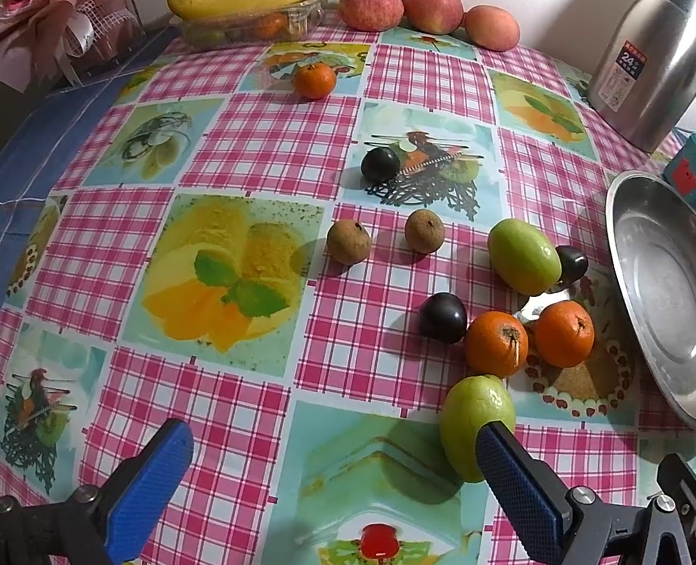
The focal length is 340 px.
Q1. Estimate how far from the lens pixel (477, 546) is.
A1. Roughly 13.2 cm.

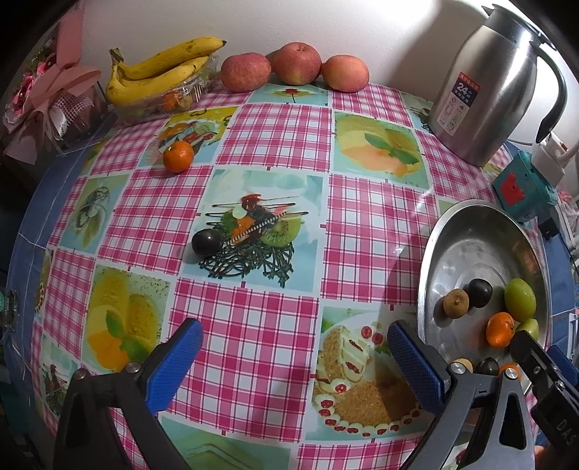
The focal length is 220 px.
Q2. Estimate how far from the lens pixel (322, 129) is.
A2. Roughly 23.4 cm.

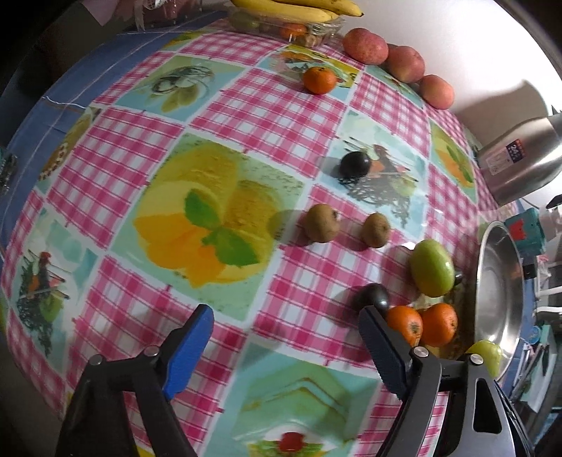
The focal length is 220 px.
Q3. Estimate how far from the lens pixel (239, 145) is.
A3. Roughly 16.2 cm.

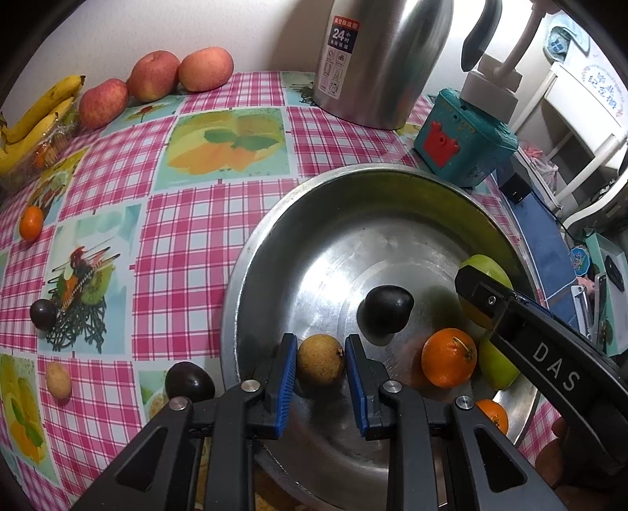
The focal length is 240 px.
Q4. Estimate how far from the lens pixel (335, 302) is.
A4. Roughly 14.6 cm.

